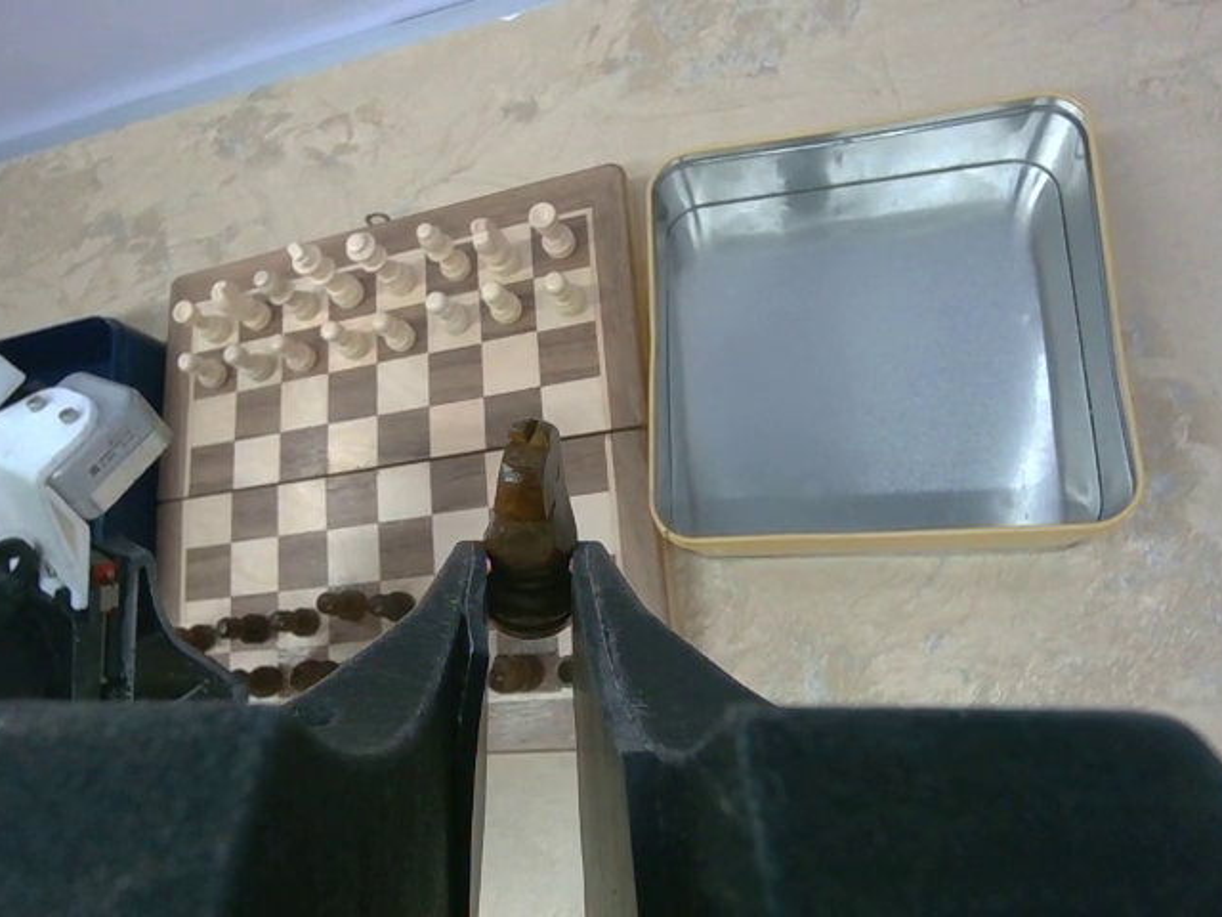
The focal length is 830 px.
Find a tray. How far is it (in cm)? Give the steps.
Position in the image: (892, 409)
Opposite edges: (847, 133), (904, 549)
Size in the image = √((904 − 847)² + (549 − 133)²) = 420 px
True size ≈ 18.8 cm
Distance = focal length × true size / size in the image = 830 × 18.8 / 420 = 37.2 cm
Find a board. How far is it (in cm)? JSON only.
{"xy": [331, 459], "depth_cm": 44.5}
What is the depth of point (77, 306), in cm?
57.1
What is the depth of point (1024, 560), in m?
0.351
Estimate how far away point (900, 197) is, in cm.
39.7
